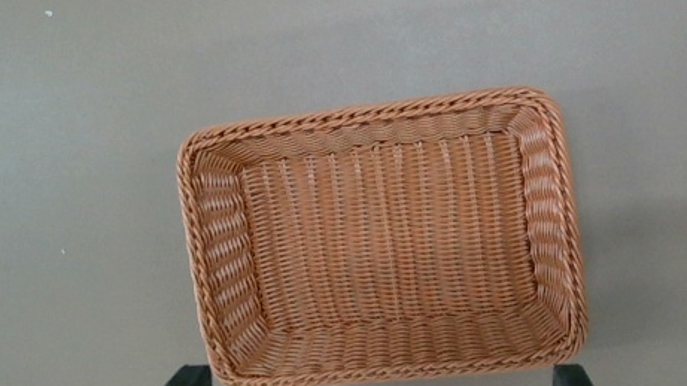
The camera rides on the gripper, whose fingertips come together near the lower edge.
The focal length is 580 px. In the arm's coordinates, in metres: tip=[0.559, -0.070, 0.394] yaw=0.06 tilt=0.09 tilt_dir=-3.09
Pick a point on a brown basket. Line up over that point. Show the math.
Brown basket: pixel (391, 242)
Going straight down, the gripper lands at: (446, 190)
Gap right in the picture ≈ -0.054 m
Gap up in the picture ≈ -0.049 m
Picture right, in the arm's axes = (cos(yaw), sin(yaw)) = (cos(0.06), sin(0.06)) = (0.998, 0.060)
Picture up, in the arm's axes = (-sin(yaw), cos(yaw)) = (-0.060, 0.998)
Move = gap right × picture right + gap up × picture up = -0.054 × (0.998, 0.060) + (-0.049) × (-0.060, 0.998) = (-0.051, -0.052) m
Goal = tip + move = (0.559, -0.070) + (-0.051, -0.052) = (0.508, -0.122) m
Distance to move = √((-0.051)² + (-0.052)²) = 0.073 m
Lined up before the move (within 0.02 m)? 0.073 ≥ 0.02, so no
